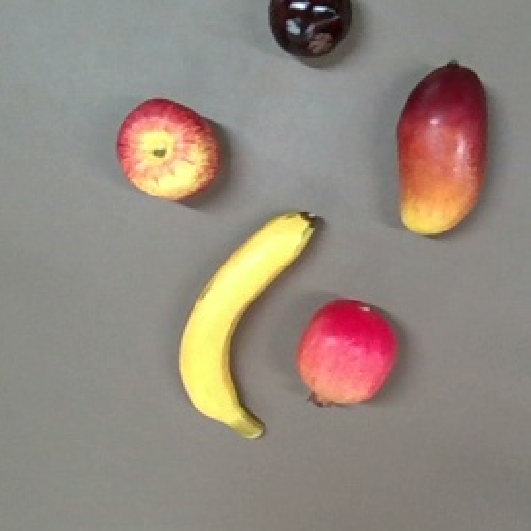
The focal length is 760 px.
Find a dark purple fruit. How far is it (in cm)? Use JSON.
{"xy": [310, 6], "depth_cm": 53.3}
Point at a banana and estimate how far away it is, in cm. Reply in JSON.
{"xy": [205, 366], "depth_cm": 60.5}
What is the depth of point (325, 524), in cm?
65.7
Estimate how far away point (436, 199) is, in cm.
54.9
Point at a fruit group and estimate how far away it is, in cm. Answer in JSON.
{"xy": [444, 123], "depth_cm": 53.0}
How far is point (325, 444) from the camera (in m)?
0.643
